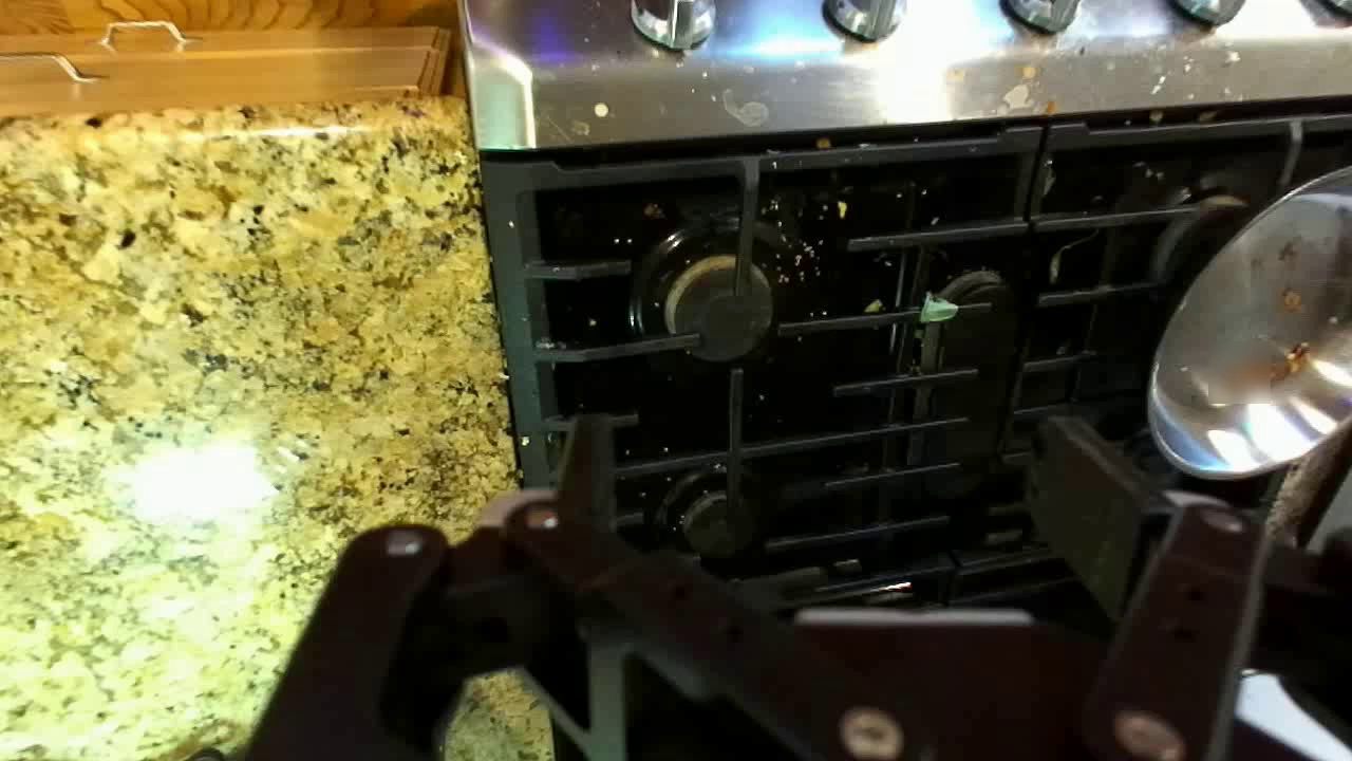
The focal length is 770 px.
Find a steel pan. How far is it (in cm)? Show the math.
Position in the image: (1256, 348)
Opposite edges: (1249, 223), (1249, 477)
Span in pixels = 477 - 223 = 254 px
Actual span ≈ 21.8 cm
Depth = focal length × actual span / span in pixels = 770 × 21.8 / 254 = 66.1 cm
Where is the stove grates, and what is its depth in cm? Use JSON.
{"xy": [749, 455], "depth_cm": 62.7}
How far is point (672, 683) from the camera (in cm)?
8.7
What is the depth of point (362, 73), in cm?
47.4
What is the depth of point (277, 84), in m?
0.46
